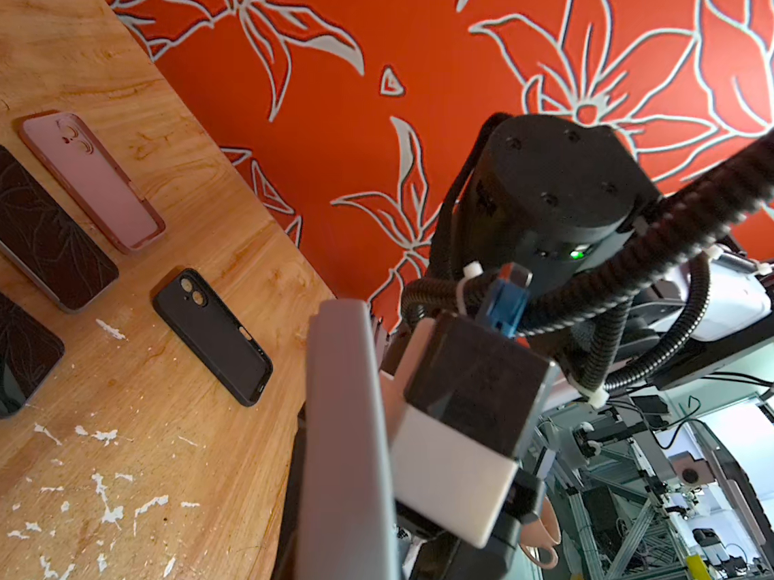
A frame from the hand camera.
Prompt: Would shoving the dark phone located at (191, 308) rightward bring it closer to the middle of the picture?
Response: yes

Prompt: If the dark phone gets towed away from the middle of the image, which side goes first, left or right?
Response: left

